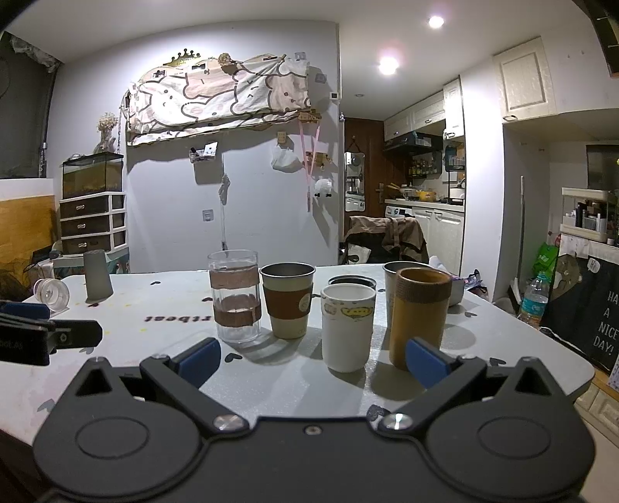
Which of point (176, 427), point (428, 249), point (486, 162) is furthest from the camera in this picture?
point (428, 249)

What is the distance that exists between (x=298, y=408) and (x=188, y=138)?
4.536ft

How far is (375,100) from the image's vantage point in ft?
8.478

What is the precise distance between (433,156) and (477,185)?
4.802ft

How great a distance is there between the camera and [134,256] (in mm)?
1325

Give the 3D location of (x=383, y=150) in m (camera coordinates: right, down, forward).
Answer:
(0.877, -1.519, 3.405)

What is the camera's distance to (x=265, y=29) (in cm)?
113.4

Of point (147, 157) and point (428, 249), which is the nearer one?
point (147, 157)

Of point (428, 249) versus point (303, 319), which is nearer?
point (303, 319)

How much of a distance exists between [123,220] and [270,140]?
34.21 inches

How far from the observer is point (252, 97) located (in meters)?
1.198

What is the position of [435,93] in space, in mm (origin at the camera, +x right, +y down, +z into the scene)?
(1103, -1615, 2112)

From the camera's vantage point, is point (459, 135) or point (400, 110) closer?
point (459, 135)

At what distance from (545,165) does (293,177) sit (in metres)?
1.769

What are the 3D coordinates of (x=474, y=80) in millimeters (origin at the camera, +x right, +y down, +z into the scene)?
(1136, -1350, 1492)

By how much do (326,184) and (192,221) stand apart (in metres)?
0.692

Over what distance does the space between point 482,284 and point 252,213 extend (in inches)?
61.63

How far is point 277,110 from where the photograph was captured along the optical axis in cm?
123.1

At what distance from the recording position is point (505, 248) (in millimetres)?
1557

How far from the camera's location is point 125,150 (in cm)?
118.0

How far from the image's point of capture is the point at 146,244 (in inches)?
52.12

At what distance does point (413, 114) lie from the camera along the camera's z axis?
8.510ft

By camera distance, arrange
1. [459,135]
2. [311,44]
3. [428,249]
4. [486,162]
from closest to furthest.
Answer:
1. [311,44]
2. [486,162]
3. [459,135]
4. [428,249]
